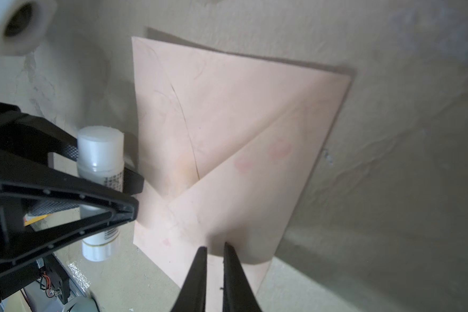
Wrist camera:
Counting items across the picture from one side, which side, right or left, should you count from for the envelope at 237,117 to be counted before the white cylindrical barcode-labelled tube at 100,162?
right
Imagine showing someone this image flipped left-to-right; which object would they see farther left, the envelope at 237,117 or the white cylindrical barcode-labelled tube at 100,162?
the envelope
